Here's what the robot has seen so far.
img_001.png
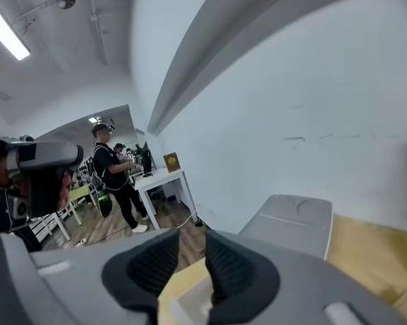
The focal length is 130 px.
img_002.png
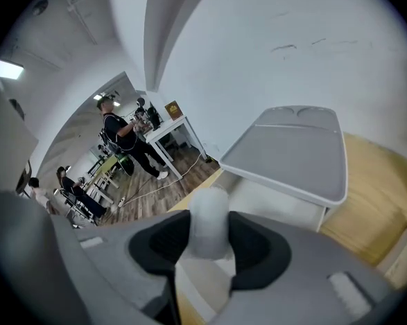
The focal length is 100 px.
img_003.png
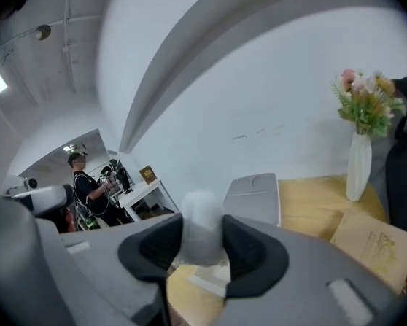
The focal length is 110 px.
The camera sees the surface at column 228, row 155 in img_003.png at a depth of 59.9 cm.
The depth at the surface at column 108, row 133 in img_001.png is 143.3 cm.
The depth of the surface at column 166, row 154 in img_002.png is 215.4 cm.
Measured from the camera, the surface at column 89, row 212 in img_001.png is 265.3 cm away.
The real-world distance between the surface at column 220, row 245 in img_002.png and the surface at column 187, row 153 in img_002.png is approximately 213.4 cm.
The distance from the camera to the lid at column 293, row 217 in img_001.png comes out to 27.2 cm.
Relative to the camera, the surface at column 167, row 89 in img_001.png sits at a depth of 88.0 cm.
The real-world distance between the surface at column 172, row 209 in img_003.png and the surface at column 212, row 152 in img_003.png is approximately 134.7 cm.
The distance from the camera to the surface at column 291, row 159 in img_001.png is 40.8 cm.
